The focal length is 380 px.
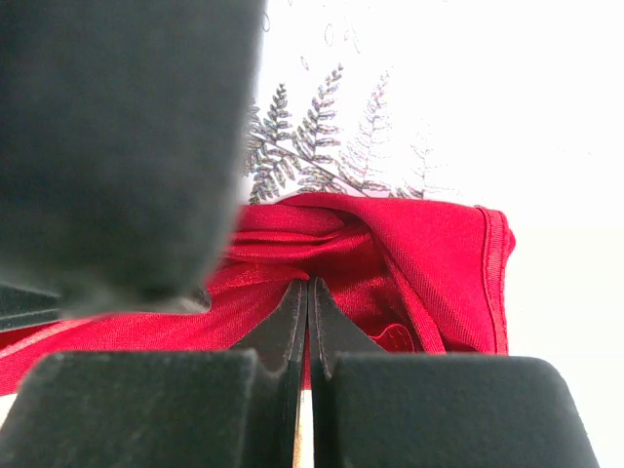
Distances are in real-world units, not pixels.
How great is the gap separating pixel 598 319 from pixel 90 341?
0.665 ft

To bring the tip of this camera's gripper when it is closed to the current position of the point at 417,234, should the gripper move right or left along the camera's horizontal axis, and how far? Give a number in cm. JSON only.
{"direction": "right", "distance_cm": 3.6}

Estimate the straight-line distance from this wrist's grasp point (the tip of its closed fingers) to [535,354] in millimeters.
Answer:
102

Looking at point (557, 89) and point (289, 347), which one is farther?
point (557, 89)

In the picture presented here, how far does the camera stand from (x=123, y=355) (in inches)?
1.36

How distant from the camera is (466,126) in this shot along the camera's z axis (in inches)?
5.32

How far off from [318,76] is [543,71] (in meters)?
0.076

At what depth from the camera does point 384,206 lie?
12.9cm

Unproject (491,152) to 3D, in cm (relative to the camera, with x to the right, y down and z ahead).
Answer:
(6.5, -3.1, 13.7)

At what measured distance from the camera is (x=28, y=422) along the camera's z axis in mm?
31

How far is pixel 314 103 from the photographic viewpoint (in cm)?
13.5

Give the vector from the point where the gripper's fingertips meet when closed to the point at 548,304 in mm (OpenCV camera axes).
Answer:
(98, 8, 6)

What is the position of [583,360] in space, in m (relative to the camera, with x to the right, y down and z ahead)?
(0.116, 0.052, 0.162)

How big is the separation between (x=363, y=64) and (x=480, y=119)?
4.5cm

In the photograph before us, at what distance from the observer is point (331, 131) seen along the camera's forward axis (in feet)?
0.453

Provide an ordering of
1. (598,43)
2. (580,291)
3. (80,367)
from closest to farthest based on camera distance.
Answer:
(80,367), (598,43), (580,291)

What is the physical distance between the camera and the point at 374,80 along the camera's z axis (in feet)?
0.433

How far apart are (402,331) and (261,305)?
53 mm

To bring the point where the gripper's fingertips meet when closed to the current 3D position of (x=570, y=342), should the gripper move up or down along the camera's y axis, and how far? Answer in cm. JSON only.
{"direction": "down", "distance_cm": 2.5}

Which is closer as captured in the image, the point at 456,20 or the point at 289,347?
the point at 289,347

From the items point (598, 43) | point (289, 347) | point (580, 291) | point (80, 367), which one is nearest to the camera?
point (80, 367)

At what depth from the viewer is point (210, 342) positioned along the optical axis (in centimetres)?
14.7

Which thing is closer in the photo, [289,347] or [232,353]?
[232,353]

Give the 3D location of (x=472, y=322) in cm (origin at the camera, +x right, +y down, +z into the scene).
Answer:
(4.9, 2.6, 11.8)

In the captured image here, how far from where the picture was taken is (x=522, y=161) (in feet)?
0.452

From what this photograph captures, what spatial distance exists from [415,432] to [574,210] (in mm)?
146

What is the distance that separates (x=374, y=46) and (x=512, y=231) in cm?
8.3
